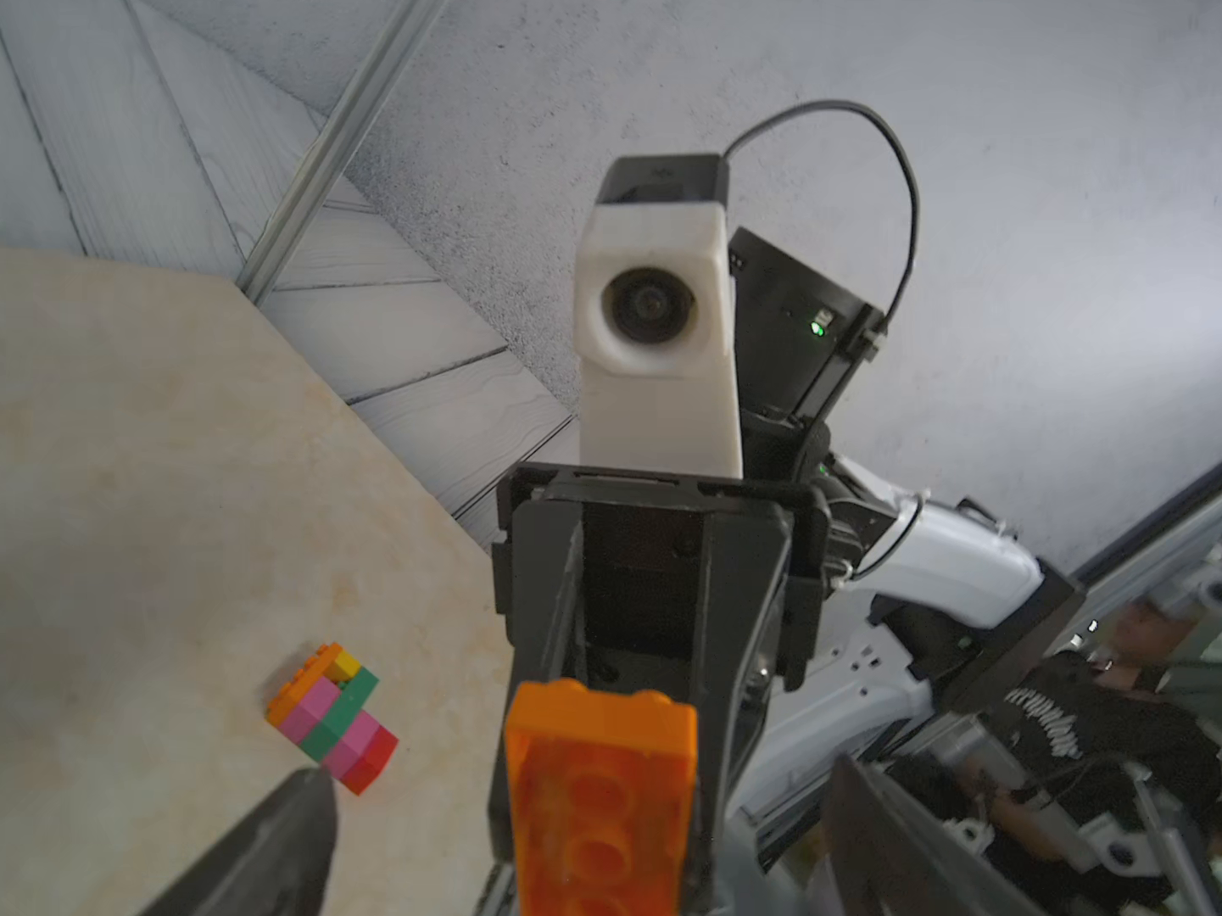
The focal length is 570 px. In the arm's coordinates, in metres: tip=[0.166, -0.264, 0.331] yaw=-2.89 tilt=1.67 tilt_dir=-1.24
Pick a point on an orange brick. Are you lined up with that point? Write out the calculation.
Orange brick: at (601, 801)
Going straight down, the gripper lands at: (569, 784)
Offset right in the image: about 0.003 m
Offset up in the image: about -0.003 m
Image right, in the arm's axes = (cos(yaw), sin(yaw)) = (cos(-2.89), sin(-2.89)) = (-0.969, -0.249)
Image up, in the arm's axes = (-sin(yaw), cos(yaw)) = (0.249, -0.969)
Move = offset right * image right + offset up * image up = 0.003 * (-0.969, -0.249) + (-0.003) * (0.249, -0.969) = (-0.004, 0.002) m
Goal = tip + move = (0.166, -0.264) + (-0.004, 0.002) = (0.162, -0.262) m
Length of the move = sqrt((-0.004)^2 + 0.002^2) = 0.004 m
Lined up (within 0.02 m)? 0.004 < 0.02, so yes
